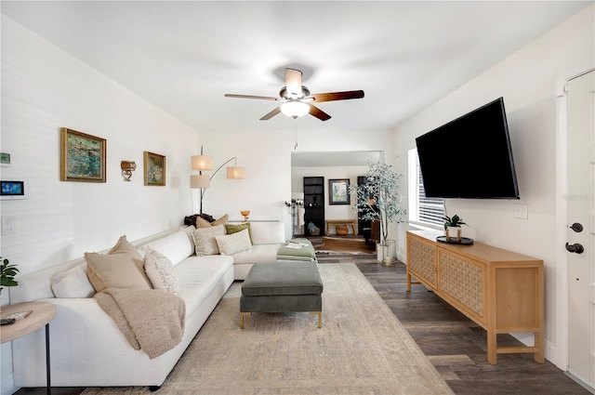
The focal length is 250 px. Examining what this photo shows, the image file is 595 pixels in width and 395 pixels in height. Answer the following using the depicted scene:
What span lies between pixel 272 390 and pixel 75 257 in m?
2.07

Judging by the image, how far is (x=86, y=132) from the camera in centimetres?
244

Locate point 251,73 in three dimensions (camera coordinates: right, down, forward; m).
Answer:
(-0.47, -1.27, 2.62)

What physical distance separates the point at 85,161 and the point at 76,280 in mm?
1177

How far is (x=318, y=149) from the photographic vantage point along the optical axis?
5105mm

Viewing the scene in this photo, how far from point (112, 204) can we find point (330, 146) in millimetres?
3742

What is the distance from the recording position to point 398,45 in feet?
7.00

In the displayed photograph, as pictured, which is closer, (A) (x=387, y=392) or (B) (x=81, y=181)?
(A) (x=387, y=392)

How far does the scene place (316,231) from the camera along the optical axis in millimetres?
8602

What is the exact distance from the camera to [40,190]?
77.8 inches

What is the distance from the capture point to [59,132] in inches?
84.9

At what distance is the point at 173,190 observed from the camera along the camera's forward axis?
420cm

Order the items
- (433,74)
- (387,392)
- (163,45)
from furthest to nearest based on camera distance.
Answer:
(433,74)
(163,45)
(387,392)

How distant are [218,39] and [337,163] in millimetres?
6541

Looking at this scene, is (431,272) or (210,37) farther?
(431,272)

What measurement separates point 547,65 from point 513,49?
34 cm

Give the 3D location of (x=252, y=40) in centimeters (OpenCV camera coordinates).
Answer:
(-36, -126, 204)

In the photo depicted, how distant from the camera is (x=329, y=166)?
28.6 feet

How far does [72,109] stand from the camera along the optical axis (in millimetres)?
2283

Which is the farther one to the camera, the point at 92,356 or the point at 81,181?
the point at 81,181

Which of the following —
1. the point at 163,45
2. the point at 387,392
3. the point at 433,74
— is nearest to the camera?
the point at 387,392

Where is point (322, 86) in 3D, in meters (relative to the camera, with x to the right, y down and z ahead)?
(0.29, -1.29, 2.95)

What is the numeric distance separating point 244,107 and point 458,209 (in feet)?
10.4
